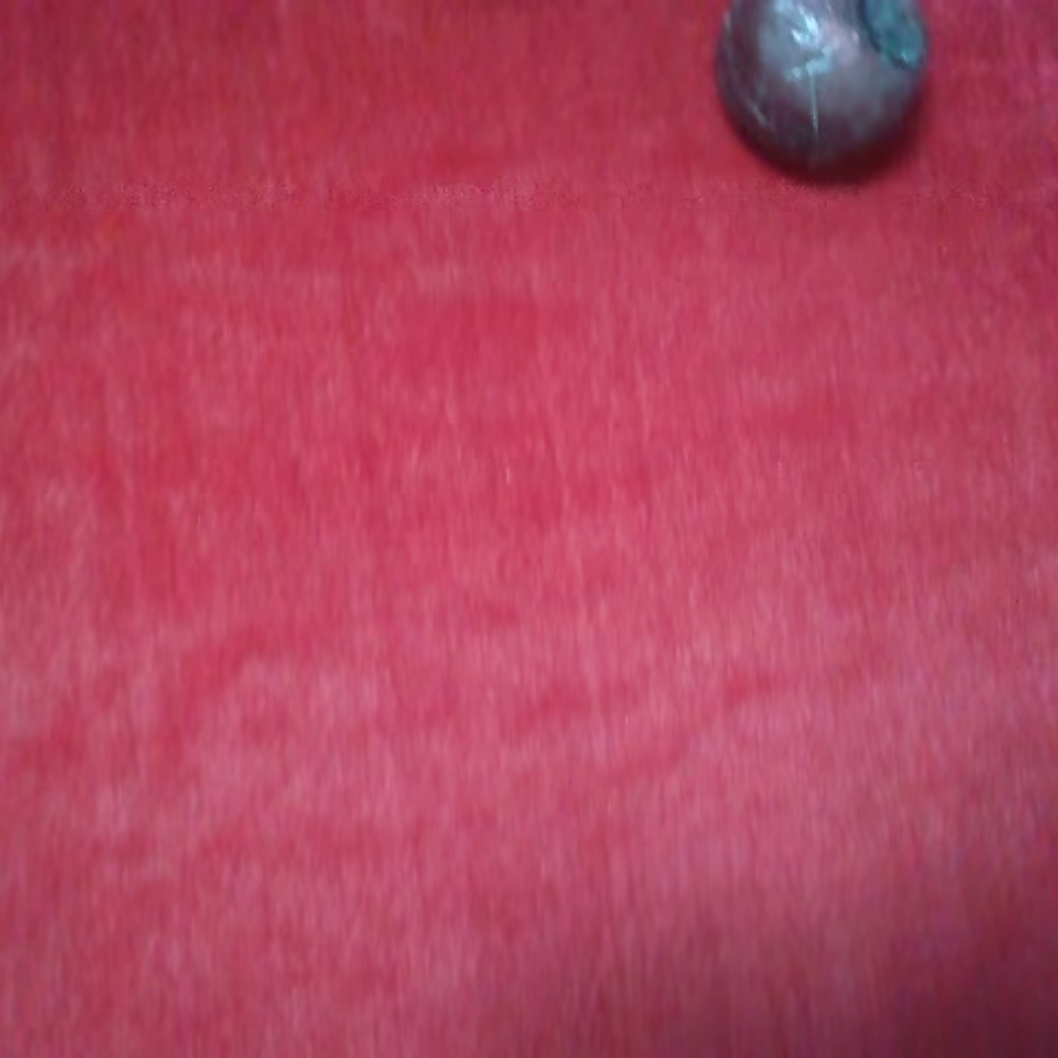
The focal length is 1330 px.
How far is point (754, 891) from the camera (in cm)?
39.5
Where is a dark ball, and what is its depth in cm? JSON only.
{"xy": [818, 78], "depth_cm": 37.3}
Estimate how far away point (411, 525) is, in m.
0.395
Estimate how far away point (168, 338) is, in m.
0.393
